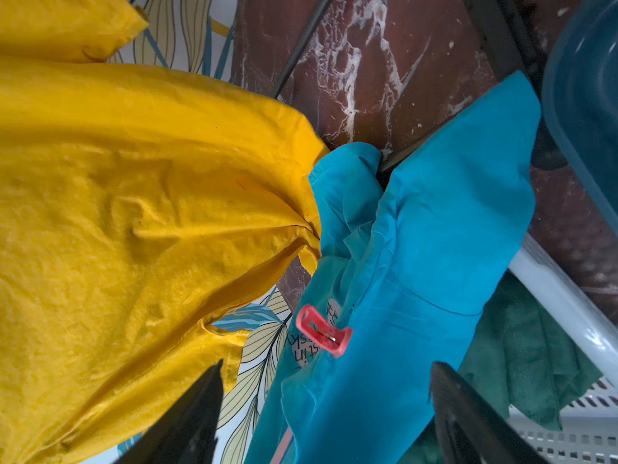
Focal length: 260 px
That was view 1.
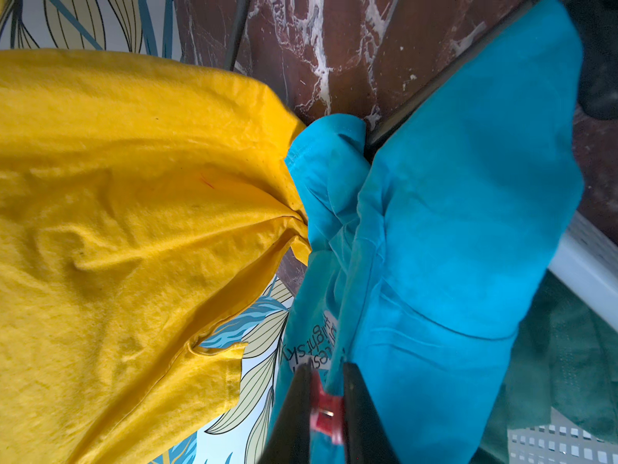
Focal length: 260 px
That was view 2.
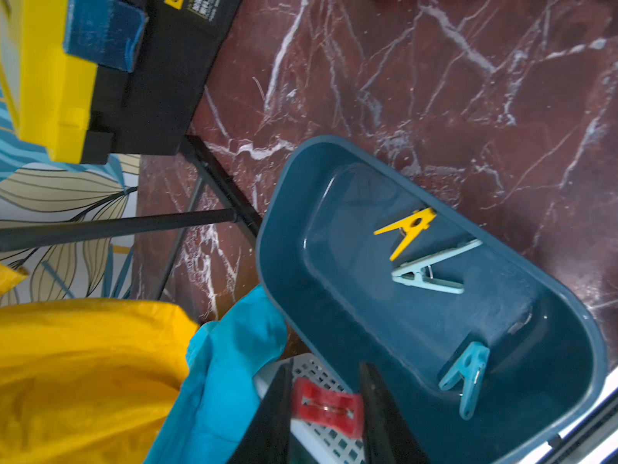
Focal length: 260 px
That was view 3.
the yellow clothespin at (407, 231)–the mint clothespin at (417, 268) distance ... 32 millimeters.
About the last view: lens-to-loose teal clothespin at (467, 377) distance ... 206 millimeters.
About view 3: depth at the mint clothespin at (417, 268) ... 223 millimeters.
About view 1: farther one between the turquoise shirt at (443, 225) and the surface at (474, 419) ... The turquoise shirt at (443, 225).
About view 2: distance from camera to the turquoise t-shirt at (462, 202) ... 114 millimeters.
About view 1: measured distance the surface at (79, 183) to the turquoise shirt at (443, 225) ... 340 millimeters.
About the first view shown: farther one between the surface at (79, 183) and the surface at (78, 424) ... The surface at (78, 424).
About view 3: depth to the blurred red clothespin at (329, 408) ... 106 millimeters.
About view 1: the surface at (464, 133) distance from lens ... 160 millimeters.
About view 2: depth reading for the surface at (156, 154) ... 304 millimeters.
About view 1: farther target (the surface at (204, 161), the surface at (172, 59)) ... The surface at (172, 59).
